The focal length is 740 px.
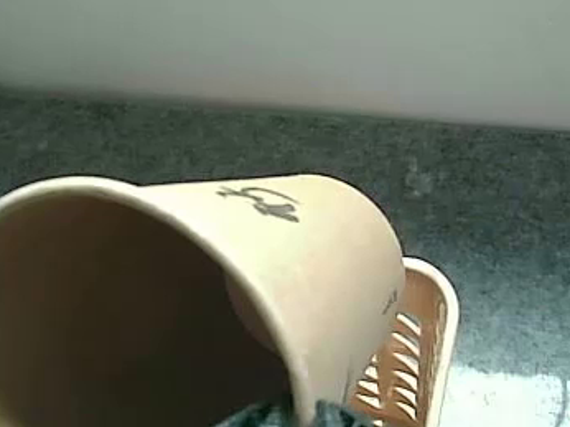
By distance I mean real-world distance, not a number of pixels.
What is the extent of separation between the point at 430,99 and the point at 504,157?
0.176 feet

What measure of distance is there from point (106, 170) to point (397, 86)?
17.6 centimetres

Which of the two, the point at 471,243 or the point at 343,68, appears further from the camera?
the point at 343,68

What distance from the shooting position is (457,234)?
0.39 m

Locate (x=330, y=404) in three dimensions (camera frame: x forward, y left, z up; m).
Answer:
(0.121, -0.007, -0.032)

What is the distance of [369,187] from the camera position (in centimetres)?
41.7

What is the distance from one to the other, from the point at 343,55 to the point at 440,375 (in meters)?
0.26

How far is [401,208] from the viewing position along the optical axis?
0.41m

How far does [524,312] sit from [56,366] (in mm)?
260

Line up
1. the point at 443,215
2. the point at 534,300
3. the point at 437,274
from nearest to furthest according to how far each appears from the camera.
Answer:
the point at 437,274
the point at 534,300
the point at 443,215

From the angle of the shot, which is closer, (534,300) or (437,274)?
(437,274)

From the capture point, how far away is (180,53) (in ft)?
1.44

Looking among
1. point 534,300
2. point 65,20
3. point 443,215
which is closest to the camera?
point 534,300

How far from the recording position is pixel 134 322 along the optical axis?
18.2 cm

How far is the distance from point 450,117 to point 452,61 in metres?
0.04

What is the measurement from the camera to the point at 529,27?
1.213 feet

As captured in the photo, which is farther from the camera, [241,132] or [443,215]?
[241,132]

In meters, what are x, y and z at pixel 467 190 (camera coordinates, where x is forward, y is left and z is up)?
(0.408, -0.101, 0.013)

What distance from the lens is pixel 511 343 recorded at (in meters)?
0.35

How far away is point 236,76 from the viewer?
17.55 inches

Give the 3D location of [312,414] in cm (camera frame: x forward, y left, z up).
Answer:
(12.0, -0.4, -3.3)

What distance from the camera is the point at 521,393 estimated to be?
0.34 metres

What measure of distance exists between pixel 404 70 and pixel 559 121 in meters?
0.10
